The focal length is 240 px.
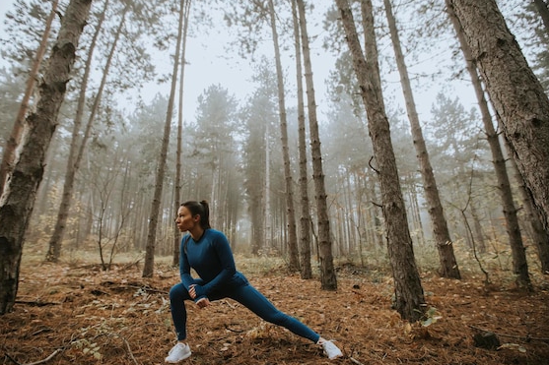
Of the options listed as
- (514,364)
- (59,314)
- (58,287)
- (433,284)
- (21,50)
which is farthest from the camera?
(21,50)

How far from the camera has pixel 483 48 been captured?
2.27 m

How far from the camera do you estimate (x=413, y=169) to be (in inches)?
736

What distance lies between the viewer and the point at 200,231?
2.78m

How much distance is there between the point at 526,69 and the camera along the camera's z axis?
6.91ft

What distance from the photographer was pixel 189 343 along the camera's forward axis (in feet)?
9.23

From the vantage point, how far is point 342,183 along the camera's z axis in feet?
79.7

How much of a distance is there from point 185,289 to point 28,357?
1536 millimetres

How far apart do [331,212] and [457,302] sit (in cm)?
2261

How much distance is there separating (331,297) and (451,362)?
9.17 ft

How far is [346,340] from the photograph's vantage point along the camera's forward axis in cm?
283

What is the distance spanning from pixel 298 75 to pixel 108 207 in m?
27.2

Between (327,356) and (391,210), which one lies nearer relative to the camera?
(327,356)

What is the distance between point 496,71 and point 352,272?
7863 mm

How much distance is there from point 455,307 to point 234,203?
23463 mm

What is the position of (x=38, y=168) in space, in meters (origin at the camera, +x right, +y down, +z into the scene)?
(-3.50, -0.21, 3.45)

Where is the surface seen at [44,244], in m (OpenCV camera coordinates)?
(-13.89, 3.74, 14.02)

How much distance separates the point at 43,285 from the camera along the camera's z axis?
4.65m

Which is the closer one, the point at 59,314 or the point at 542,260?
the point at 59,314

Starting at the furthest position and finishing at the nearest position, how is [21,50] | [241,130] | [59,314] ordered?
1. [241,130]
2. [21,50]
3. [59,314]

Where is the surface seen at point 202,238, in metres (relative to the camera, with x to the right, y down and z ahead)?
(-0.84, 0.65, 2.75)

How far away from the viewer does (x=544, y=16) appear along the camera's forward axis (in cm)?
847

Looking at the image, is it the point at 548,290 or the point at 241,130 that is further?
the point at 241,130
